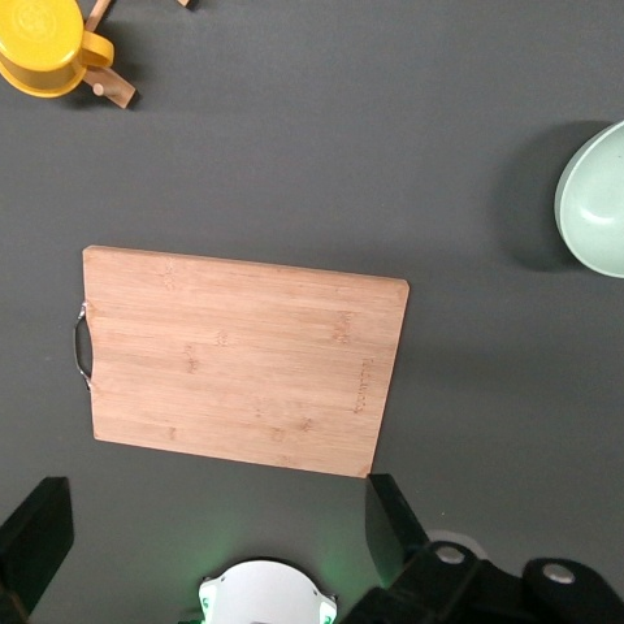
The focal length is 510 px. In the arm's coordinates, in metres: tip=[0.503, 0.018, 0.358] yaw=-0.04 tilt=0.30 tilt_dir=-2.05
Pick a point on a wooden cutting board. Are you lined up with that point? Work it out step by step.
Wooden cutting board: pixel (252, 363)
Where the gripper would land: (289, 251)
Error right in the picture ≈ -0.038 m
Error up in the picture ≈ -0.122 m
Picture right, in the arm's axes = (cos(yaw), sin(yaw)) = (cos(-0.04), sin(-0.04)) = (0.999, -0.040)
Picture up, in the arm's axes = (-sin(yaw), cos(yaw)) = (0.040, 0.999)
Move = error right × picture right + error up × picture up = -0.038 × (0.999, -0.040) + (-0.122) × (0.040, 0.999) = (-0.043, -0.120) m
New position = tip + move = (0.503, 0.018) + (-0.043, -0.120) = (0.460, -0.102) m
Length of the move = √((-0.043)² + (-0.120)²) = 0.127 m
Lined up (within 0.02 m)? 0.127 ≥ 0.02, so no
